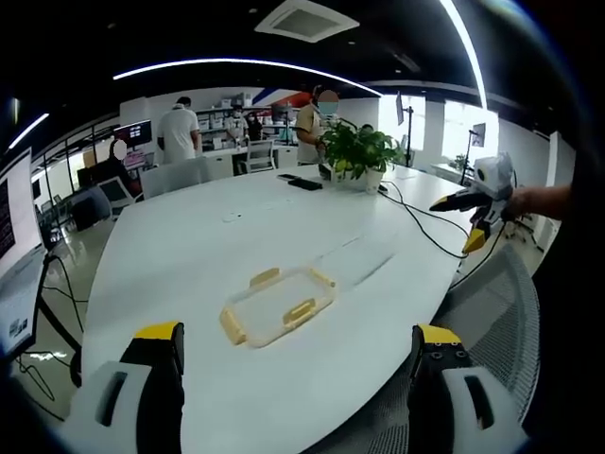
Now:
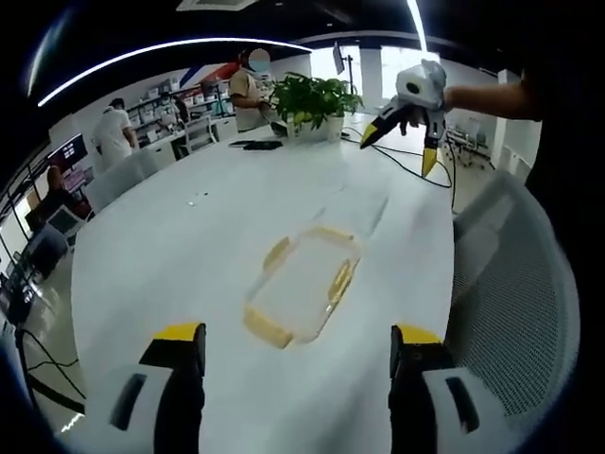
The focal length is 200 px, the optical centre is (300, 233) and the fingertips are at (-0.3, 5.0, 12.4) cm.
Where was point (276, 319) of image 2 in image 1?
[240, 322]
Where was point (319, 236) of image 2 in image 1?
[307, 276]
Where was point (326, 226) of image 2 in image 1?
[316, 269]
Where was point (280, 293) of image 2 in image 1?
[253, 307]
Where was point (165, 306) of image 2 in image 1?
[168, 292]
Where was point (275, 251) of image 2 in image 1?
[263, 275]
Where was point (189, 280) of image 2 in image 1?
[194, 278]
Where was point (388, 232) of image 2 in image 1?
[371, 287]
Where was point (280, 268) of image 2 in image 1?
[263, 290]
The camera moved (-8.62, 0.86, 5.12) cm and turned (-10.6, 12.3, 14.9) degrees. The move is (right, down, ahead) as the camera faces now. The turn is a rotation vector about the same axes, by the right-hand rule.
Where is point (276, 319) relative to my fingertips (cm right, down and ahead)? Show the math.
In image 1: (240, 322)
Lens distortion: small
With the camera's turn undone = (240, 322) rotated by (10.6, -12.3, -14.9) degrees = (217, 304)
Disparity in x = 217 − 276 = -59 px
Pixels from centre = 217 − 300 = -83 px
Depth = (focal length × move right − pixels from centre × move ahead) / disparity = (200 × (-8.62) − (-83) × 5.12) / (-59) = (-1724 − (-424.96)) / (-59) = -1299.04 / (-59) = 22.0 cm
Right of the camera ≈ -2.8 cm
Down from the camera ≈ 10.0 cm
From the fingertips = (right, down, depth) − fingertips = (-2.8, 10.0, 22.0) − (-0.3, 5.0, 12.4) = (-2.5, 5.0, 9.6) cm
Would closing now pinch that exact spot? no
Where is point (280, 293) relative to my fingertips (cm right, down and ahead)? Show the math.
In image 1: (253, 307)
Lens distortion: small
With the camera's turn undone = (253, 307) rotated by (10.6, -12.3, -14.9) degrees = (226, 286)
Disparity in x = 226 − 280 = -54 px
Pixels from centre = 226 − 300 = -74 px
Depth = (focal length × move right − pixels from centre × move ahead) / disparity = (200 × (-8.62) − (-74) × 5.12) / (-54) = (-1724 − (-378.88)) / (-54) = -1345.12 / (-54) = 24.9 cm
Right of the camera ≈ -2.5 cm
Down from the camera ≈ 7.6 cm
From the fingertips = (right, down, depth) − fingertips = (-2.5, 7.6, 24.9) − (-0.3, 5.0, 12.4) = (-2.2, 2.6, 12.5) cm
Would closing now pinch that exact spot? no
